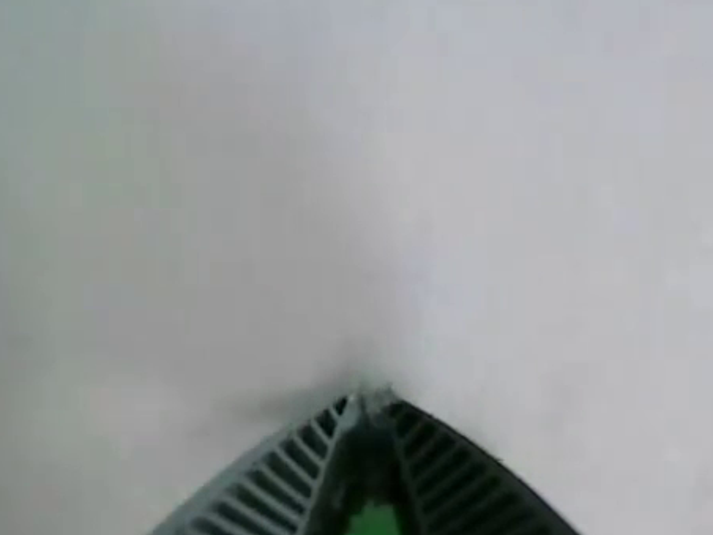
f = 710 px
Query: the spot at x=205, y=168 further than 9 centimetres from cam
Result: yep
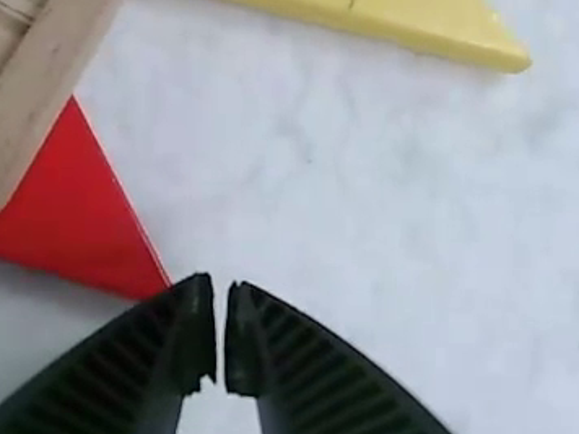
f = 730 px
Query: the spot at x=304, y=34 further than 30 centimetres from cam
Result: nope
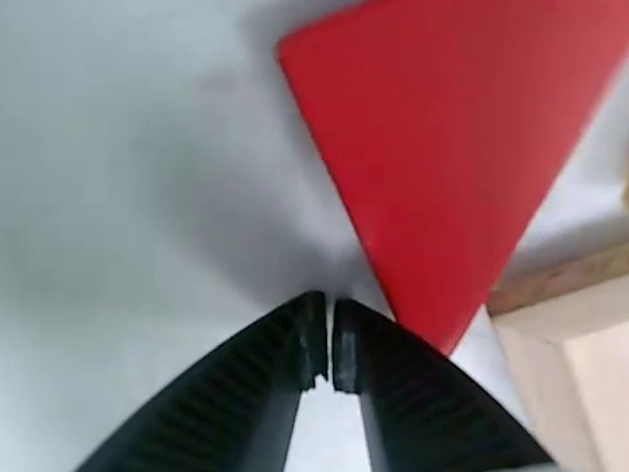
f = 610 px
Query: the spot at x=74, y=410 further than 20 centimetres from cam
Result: nope
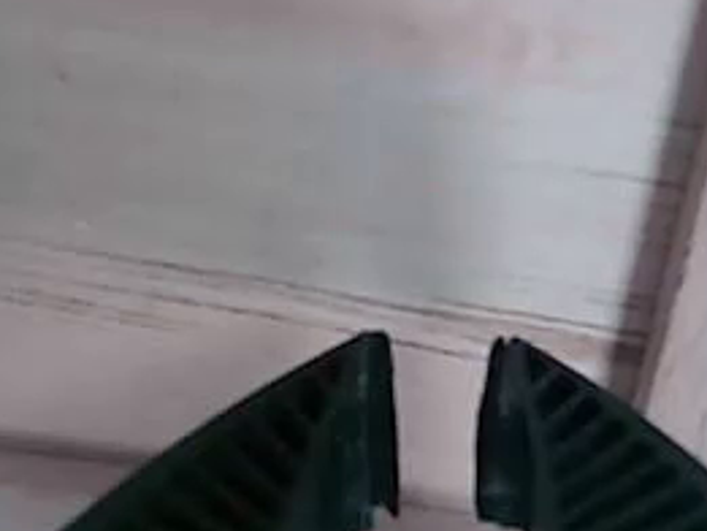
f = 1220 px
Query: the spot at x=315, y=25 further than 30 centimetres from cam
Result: nope
